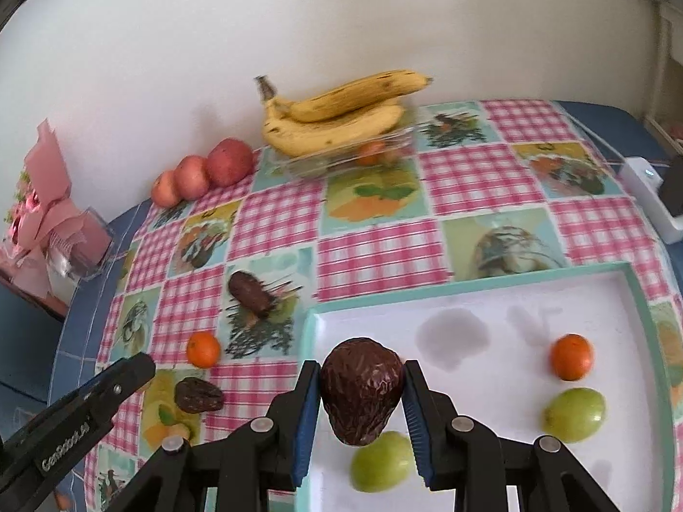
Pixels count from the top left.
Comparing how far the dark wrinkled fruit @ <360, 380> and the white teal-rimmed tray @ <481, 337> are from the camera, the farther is the white teal-rimmed tray.
